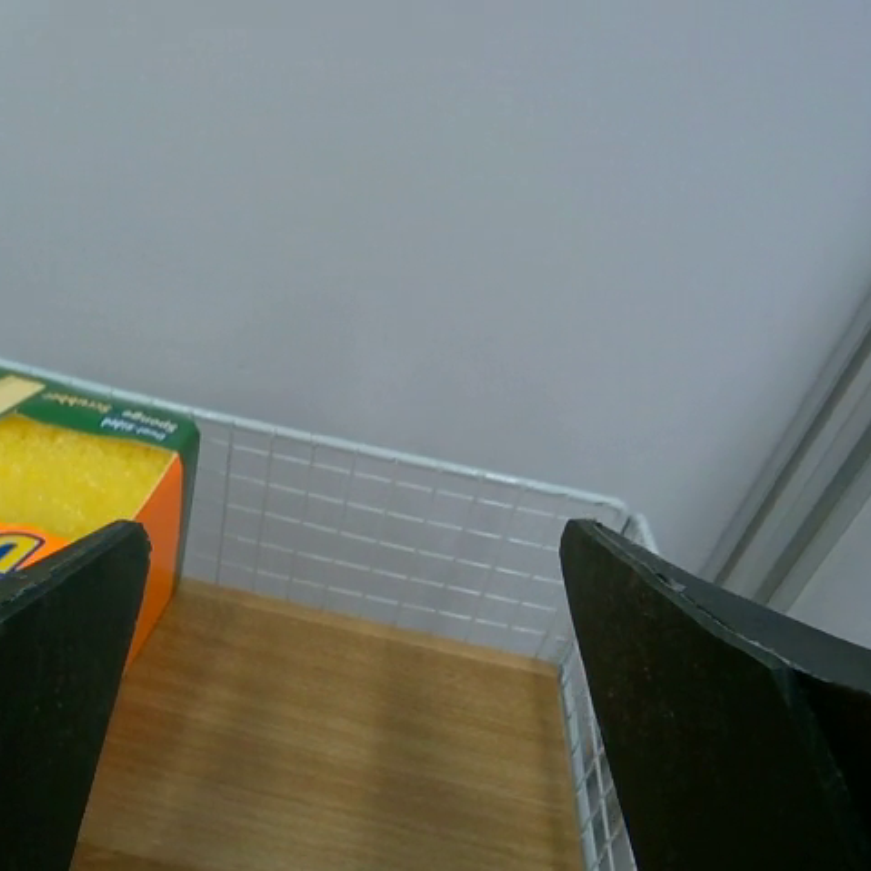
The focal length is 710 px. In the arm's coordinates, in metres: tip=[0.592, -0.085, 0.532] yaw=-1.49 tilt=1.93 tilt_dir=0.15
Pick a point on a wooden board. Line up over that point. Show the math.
Wooden board: at (289, 735)
Going straight down, the gripper lands at: (285, 804)
Offset right in the picture ≈ 0.000 m
Offset up in the picture ≈ 0.021 m
Picture right, in the arm's axes = (cos(yaw), sin(yaw)) = (cos(-1.49), sin(-1.49)) = (0.081, -0.997)
Picture up, in the arm's axes = (-sin(yaw), cos(yaw)) = (0.997, 0.081)
Move = offset right × picture right + offset up × picture up = 0.000 × (0.081, -0.997) + 0.021 × (0.997, 0.081) = (0.021, 0.002) m
New position = tip + move = (0.592, -0.085) + (0.021, 0.002) = (0.613, -0.083) m
Distance to move = √(0.021² + 0.002²) = 0.021 m
Lined up before the move (within 0.02 m)? 0.021 ≥ 0.02, so no
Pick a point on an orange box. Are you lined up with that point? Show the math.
Orange box: at (19, 463)
Going straight down, the gripper lands at: (285, 804)
Offset right in the picture ≈ -0.084 m
Offset up in the picture ≈ 0.040 m
Picture right, in the arm's axes = (cos(yaw), sin(yaw)) = (cos(-1.49), sin(-1.49)) = (0.081, -0.997)
Picture up, in the arm's axes = (-sin(yaw), cos(yaw)) = (0.997, 0.081)
Move = offset right × picture right + offset up × picture up = -0.084 × (0.081, -0.997) + 0.040 × (0.997, 0.081) = (0.033, 0.087) m
New position = tip + move = (0.592, -0.085) + (0.033, 0.087) = (0.625, 0.002) m
Distance to move = √(0.033² + 0.087²) = 0.093 m
Lined up (within 0.02 m)? 0.093 ≥ 0.02, so no
